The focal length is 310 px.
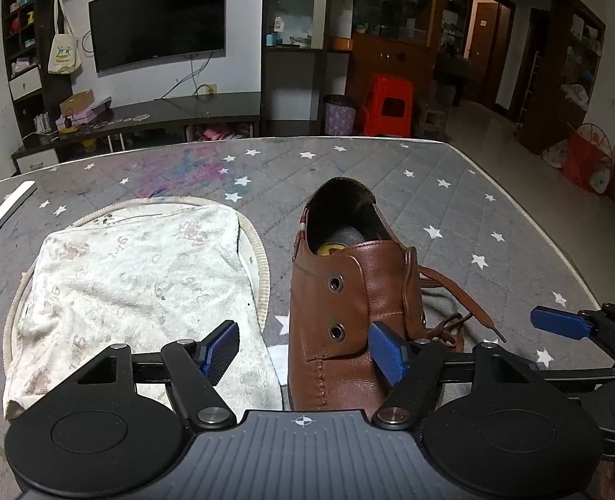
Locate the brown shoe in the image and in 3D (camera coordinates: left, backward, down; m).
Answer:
(338,312), at (-0.018, -0.175, 0.037)

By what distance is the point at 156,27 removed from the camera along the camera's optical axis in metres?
1.507

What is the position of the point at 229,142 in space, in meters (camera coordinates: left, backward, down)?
(0.139, -0.507, -0.192)

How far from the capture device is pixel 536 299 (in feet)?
0.920

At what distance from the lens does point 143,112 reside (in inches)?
67.57

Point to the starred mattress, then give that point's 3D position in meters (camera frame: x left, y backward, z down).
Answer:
(448, 197), at (-0.212, -0.419, -0.078)

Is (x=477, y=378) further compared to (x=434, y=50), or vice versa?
(x=434, y=50)

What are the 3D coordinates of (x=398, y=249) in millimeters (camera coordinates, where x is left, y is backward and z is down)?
(-55, -180, -1)

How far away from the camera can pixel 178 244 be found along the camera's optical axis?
30.8 centimetres

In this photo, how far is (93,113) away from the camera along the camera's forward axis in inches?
64.84

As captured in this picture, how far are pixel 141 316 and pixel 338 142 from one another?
0.437 metres

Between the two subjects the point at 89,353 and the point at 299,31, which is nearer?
the point at 89,353

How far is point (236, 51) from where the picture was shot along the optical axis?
1.790 metres

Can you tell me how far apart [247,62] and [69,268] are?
6.917 ft

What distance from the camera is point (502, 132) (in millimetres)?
2923

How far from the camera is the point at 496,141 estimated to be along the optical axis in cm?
261.0

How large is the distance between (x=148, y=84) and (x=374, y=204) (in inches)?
92.09

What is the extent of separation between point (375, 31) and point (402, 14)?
0.285m

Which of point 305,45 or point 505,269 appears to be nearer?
point 505,269
